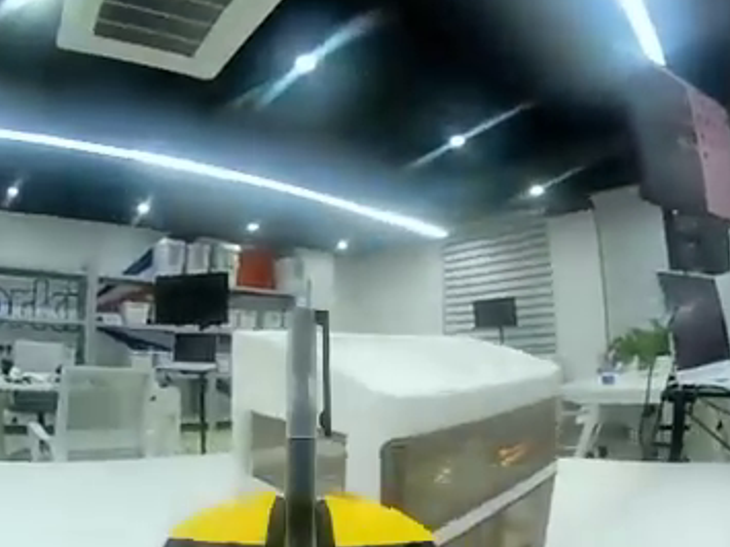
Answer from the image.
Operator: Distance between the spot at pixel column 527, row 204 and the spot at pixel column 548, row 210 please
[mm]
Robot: 270 millimeters
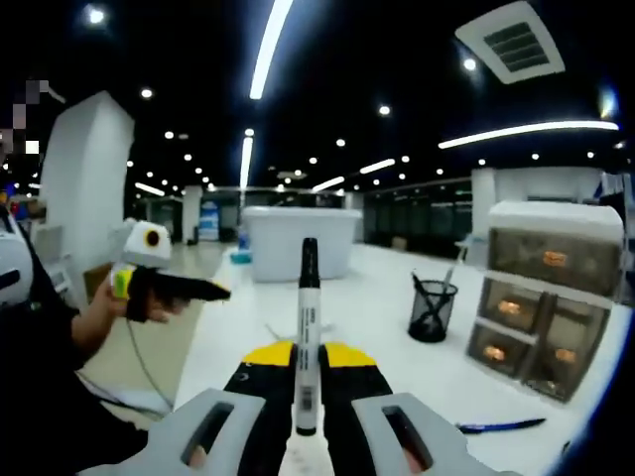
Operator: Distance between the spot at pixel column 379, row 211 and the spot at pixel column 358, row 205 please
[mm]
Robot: 681 millimeters
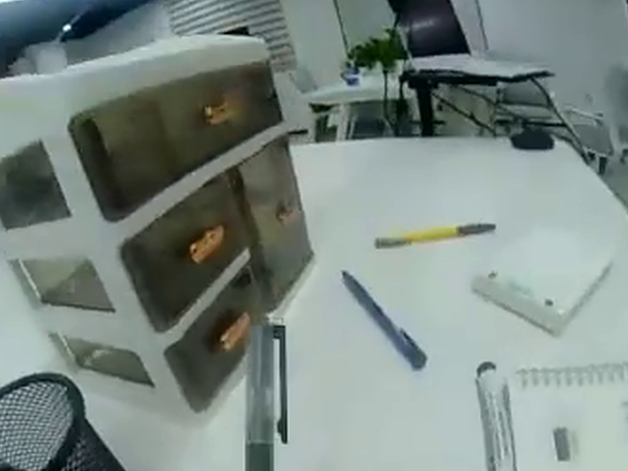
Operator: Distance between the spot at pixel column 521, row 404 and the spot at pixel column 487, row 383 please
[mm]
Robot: 27 millimeters
